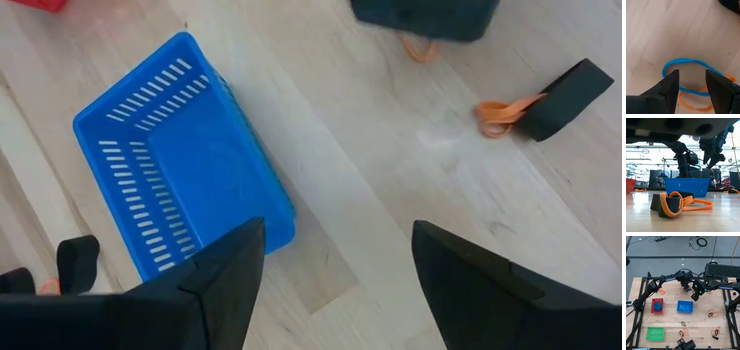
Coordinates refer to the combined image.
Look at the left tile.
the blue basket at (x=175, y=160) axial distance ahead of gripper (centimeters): 16.0
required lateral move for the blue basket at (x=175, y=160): left
